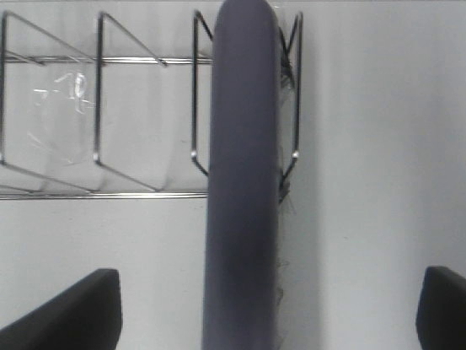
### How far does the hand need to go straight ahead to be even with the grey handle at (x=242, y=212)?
4.1 cm.

